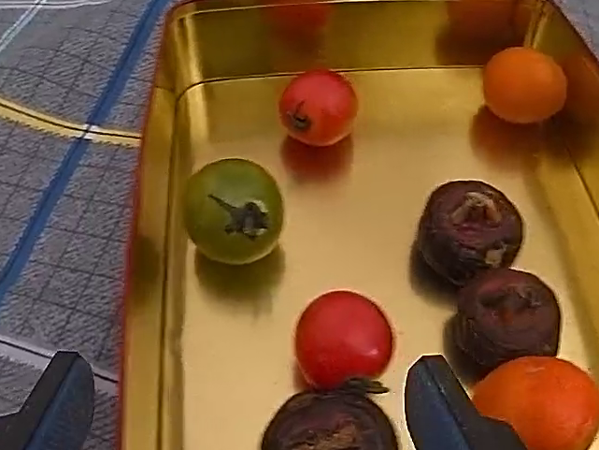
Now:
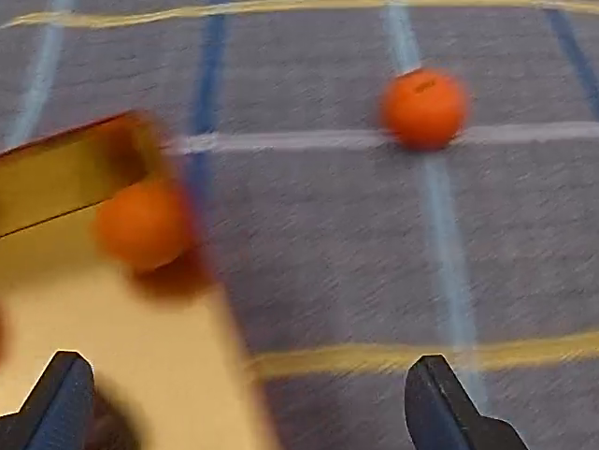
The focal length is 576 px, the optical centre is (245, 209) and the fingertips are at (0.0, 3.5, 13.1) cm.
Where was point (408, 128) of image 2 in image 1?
out of view
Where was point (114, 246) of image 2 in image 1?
[496, 97]
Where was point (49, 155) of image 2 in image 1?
[442, 3]
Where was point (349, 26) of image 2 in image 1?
out of view
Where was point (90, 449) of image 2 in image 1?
[501, 242]
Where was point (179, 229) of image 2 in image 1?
[562, 95]
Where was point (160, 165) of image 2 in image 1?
[544, 42]
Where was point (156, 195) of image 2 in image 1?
[546, 63]
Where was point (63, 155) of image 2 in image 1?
[449, 9]
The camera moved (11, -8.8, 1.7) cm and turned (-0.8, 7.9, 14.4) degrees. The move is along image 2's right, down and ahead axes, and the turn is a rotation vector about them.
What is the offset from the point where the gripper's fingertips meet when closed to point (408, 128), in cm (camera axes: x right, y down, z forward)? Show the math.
Match in image 1: out of view, so can't triangulate
Estimated depth ~ 24.2 cm
Right of the camera ~ 7.1 cm
Down from the camera ~ -3.5 cm
From the fingertips = (right, down, depth) - fingertips = (7.1, -3.5, 24.2) - (0.0, 3.5, 13.1) = (7.1, -7.0, 11.1) cm
Would closing now pinch that exact spot? no
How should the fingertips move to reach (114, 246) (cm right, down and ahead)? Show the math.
Match in image 1: (496, 97)
Lens distortion: too large to triangulate
Estimated depth ~ 21.5 cm
Right of the camera = (x - centre x) * depth / focal length = (114 - 245) * 21.5 / 576 = -4.9 cm
Down from the camera = (y - centre y) * depth / focal length = (246 - 209) * 21.5 / 576 = 1.4 cm
From the fingertips = (right, down, depth) - fingertips = (-4.9, 1.4, 21.5) - (0.0, 3.5, 13.1) = (-4.9, -2.1, 8.4) cm
Would closing now pinch that exact spot? no
